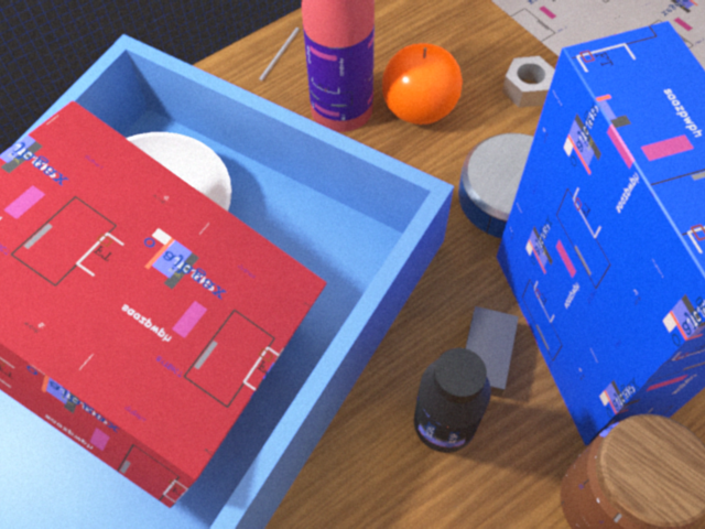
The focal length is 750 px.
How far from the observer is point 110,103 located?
611 mm

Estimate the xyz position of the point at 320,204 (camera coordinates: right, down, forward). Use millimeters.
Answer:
(-27, -49, 609)

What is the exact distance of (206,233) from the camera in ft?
1.607

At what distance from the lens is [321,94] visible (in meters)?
0.613

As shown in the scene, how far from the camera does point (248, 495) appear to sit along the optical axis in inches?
16.81

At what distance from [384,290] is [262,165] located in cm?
19.7

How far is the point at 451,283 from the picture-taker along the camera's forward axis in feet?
1.889

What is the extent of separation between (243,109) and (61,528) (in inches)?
12.76

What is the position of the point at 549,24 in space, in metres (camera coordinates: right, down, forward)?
(0.479, -0.584, 1.842)

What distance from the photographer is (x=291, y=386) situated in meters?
0.534

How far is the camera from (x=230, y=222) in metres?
0.503

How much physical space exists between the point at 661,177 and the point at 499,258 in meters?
0.232

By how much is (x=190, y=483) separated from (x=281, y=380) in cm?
13.6

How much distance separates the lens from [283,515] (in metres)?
0.494

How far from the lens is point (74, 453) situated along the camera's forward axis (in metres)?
0.512

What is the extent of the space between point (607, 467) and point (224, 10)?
0.792 m

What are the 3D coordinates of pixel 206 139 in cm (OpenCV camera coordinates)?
(-12.6, -10.8, 64.3)
